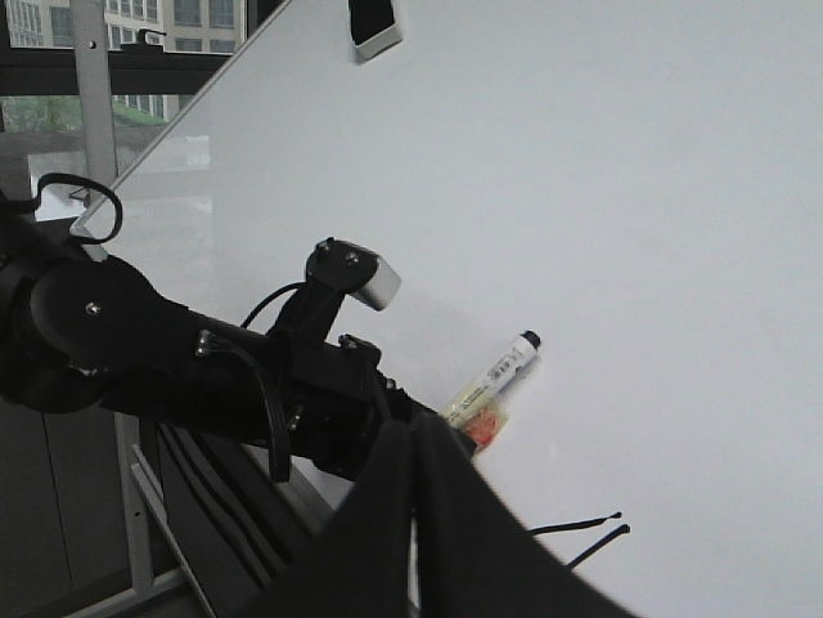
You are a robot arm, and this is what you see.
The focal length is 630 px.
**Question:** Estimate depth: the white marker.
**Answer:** 40.9 cm

